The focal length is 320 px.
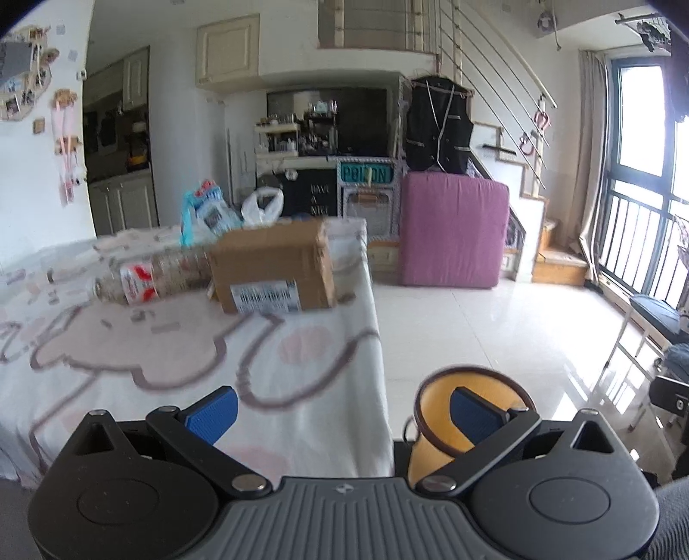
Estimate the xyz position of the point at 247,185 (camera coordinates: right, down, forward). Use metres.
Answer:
(-0.825, -1.092, 2.473)

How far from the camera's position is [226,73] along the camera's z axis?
1.662 meters

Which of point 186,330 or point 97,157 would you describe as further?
point 97,157

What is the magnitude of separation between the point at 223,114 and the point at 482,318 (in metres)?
2.544

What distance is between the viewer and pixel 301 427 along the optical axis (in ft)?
0.718

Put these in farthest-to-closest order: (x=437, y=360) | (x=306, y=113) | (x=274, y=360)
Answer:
1. (x=306, y=113)
2. (x=437, y=360)
3. (x=274, y=360)

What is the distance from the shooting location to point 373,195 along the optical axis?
6.848ft

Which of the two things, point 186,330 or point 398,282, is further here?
point 398,282

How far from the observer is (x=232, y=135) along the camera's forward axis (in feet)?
7.584

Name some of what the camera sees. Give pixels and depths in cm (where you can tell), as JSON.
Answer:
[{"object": "cardboard box", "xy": [276, 269], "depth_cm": 33.6}, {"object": "desk", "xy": [172, 366], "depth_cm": 27.6}, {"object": "blue-and-white pack", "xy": [207, 213], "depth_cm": 51.1}, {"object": "clear plastic bottle", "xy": [151, 276]}, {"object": "bin", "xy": [435, 431]}]

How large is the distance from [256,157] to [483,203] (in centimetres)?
162.2

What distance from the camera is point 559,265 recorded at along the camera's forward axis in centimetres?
222.2

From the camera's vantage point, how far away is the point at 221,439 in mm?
206

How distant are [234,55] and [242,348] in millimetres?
2332

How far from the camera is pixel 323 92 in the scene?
2.108m

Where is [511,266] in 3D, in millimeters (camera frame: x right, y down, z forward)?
(1314, -391, 2300)

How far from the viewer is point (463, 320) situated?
1.810m

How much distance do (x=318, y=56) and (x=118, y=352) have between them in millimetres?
2182
